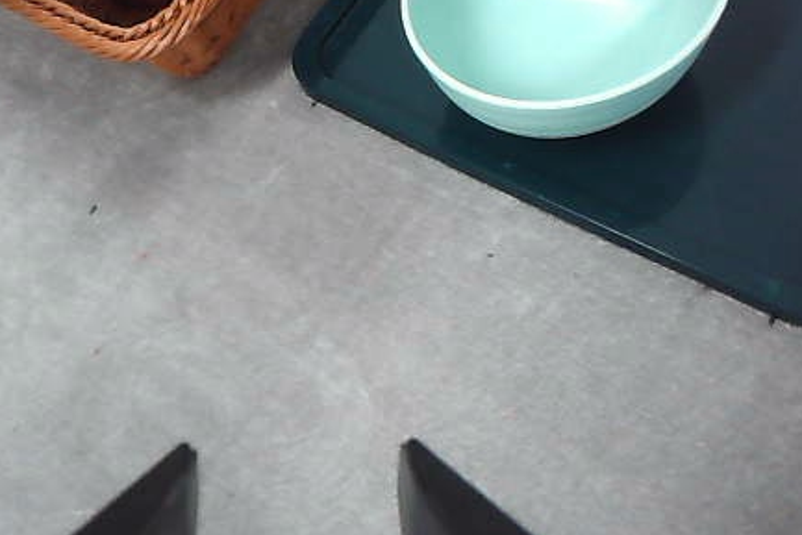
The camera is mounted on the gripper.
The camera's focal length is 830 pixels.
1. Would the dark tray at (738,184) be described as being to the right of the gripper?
yes
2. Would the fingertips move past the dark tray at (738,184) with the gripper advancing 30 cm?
yes
